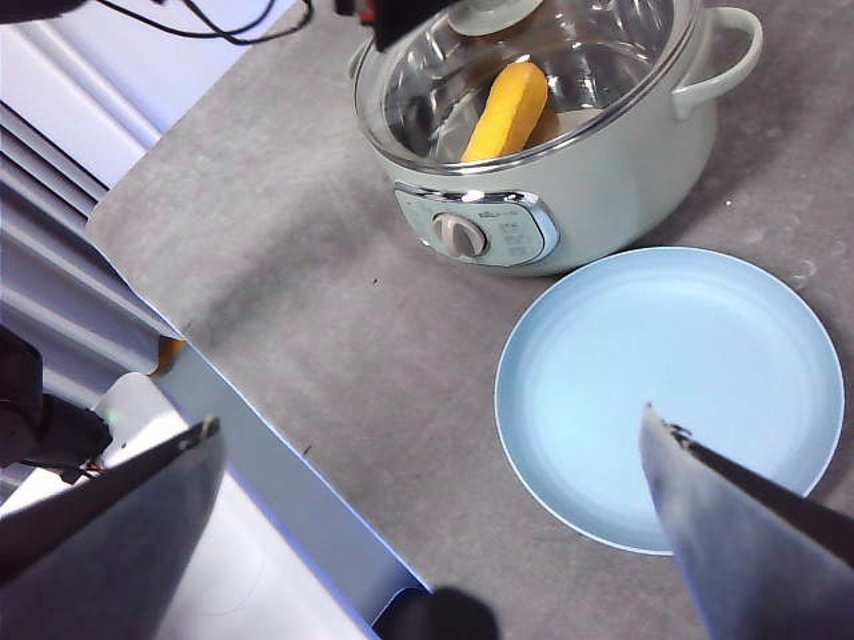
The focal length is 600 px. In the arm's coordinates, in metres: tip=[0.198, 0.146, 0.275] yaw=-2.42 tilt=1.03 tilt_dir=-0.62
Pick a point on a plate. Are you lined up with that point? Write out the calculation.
Plate: pixel (691, 332)
Spot straight below the gripper: (597, 625)
Error right in the image ≈ 0.086 m
Error up in the image ≈ 0.168 m
Image right, in the arm's axes = (cos(yaw), sin(yaw)) = (cos(-2.42), sin(-2.42)) = (-0.751, -0.661)
Image up, in the arm's axes = (-sin(yaw), cos(yaw)) = (0.661, -0.751)
Move = error right × image right + error up × image up = 0.086 × (-0.751, -0.661) + 0.168 × (0.661, -0.751) = (0.046, -0.183) m
Goal = tip + move = (0.198, 0.146) + (0.046, -0.183) = (0.244, -0.037) m
Length of the move = √(0.046² + (-0.183)²) = 0.189 m
Lined up (within 0.02 m)? 0.189 ≥ 0.02, so no
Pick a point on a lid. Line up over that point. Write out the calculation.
Lid: pixel (601, 50)
Spot straight below the gripper: (597, 625)
Error right in the image ≈ 0.070 m
Error up in the image ≈ 0.391 m
Image right, in the arm's axes = (cos(yaw), sin(yaw)) = (cos(-2.42), sin(-2.42)) = (-0.751, -0.661)
Image up, in the arm's axes = (-sin(yaw), cos(yaw)) = (0.661, -0.751)
Move = error right × image right + error up × image up = 0.070 × (-0.751, -0.661) + 0.391 × (0.661, -0.751) = (0.206, -0.340) m
Goal = tip + move = (0.198, 0.146) + (0.206, -0.340) = (0.404, -0.194) m
Length of the move = √(0.206² + (-0.340)²) = 0.398 m
Lined up before the move (within 0.02 m)? 0.398 ≥ 0.02, so no
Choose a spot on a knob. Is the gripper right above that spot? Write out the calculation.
Knob: pixel (463, 239)
Spot straight below the gripper: (597, 625)
Error right in the image ≈ -0.046 m
Error up in the image ≈ 0.226 m
Image right, in the arm's axes = (cos(yaw), sin(yaw)) = (cos(-2.42), sin(-2.42)) = (-0.751, -0.661)
Image up, in the arm's axes = (-sin(yaw), cos(yaw)) = (0.661, -0.751)
Move = error right × image right + error up × image up = -0.046 × (-0.751, -0.661) + 0.226 × (0.661, -0.751) = (0.184, -0.139) m
Goal = tip + move = (0.198, 0.146) + (0.184, -0.139) = (0.382, 0.007) m
Length of the move = √(0.184² + (-0.139)²) = 0.231 m
Lined up (within 0.02 m)? 0.231 ≥ 0.02, so no
